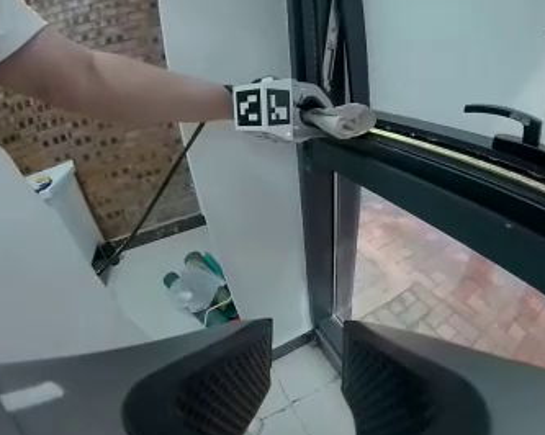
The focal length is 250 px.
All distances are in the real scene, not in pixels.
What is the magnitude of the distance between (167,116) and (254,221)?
0.351 meters

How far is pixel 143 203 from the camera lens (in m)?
1.689

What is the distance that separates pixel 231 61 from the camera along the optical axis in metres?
0.448

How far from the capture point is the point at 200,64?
43.6 cm

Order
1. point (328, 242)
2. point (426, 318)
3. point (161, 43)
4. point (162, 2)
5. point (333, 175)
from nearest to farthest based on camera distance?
1. point (162, 2)
2. point (333, 175)
3. point (328, 242)
4. point (426, 318)
5. point (161, 43)

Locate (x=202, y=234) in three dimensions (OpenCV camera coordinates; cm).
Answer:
(-51.8, 12.7, 181.4)

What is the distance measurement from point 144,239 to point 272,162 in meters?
1.557

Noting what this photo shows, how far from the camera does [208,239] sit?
175.7 centimetres

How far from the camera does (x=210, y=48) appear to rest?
1.393 feet

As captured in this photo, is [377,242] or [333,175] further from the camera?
[377,242]

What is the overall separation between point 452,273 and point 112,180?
2187mm

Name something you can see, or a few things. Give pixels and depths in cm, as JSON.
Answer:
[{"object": "cloth", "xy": [344, 121], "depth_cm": 38.9}]

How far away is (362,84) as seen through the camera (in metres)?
0.473

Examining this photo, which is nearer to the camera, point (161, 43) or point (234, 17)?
point (234, 17)

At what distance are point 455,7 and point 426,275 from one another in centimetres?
130.9

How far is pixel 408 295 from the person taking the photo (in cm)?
113.9

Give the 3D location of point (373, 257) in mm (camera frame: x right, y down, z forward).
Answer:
(608, 250, 1401)

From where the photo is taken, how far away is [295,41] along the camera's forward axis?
0.432 m
